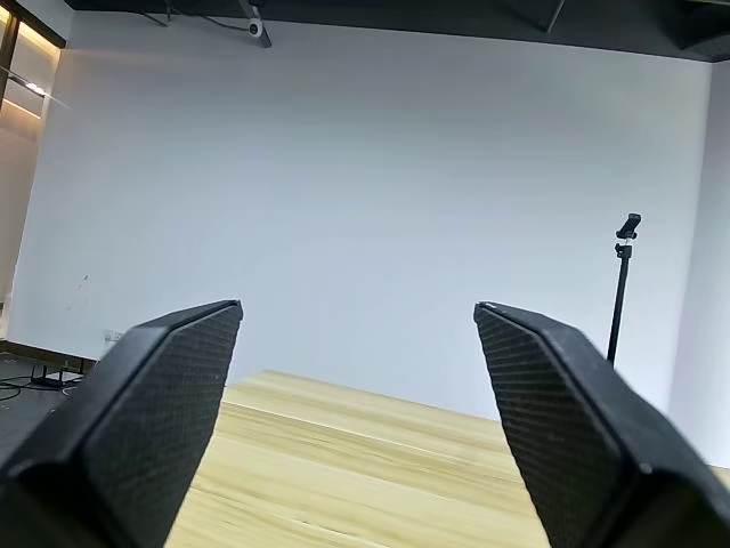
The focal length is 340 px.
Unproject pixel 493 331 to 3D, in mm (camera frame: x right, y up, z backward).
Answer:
(33, -10, -90)

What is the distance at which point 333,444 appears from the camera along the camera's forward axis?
1.826 feet

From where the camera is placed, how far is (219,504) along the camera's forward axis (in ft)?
1.232

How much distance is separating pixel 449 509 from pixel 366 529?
4.79 inches

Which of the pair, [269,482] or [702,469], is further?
[269,482]

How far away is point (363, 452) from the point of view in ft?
1.790

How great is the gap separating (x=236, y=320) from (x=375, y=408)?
0.720m

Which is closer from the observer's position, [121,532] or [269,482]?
[121,532]

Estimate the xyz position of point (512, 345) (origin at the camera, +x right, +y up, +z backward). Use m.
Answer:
(0.033, -0.012, -0.079)

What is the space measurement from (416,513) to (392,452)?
0.489ft

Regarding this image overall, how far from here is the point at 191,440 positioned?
0.073 metres

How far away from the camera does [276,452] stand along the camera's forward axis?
50.1 cm

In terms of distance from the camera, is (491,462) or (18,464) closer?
(18,464)

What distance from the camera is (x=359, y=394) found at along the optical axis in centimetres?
84.9

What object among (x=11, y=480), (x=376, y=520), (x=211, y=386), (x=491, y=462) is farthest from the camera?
(x=491, y=462)

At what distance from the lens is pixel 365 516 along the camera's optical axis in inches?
15.55

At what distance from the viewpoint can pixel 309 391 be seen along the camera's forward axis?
2.677ft

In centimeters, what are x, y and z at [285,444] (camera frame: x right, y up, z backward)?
(-12.6, -23.4, -53.0)

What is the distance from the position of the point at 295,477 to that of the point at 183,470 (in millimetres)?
434

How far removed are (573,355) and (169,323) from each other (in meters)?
0.079

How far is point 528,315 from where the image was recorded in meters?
0.080

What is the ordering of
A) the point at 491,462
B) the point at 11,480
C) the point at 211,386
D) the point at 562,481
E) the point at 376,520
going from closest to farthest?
the point at 11,480
the point at 562,481
the point at 211,386
the point at 376,520
the point at 491,462

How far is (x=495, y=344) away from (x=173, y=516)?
7.9 centimetres
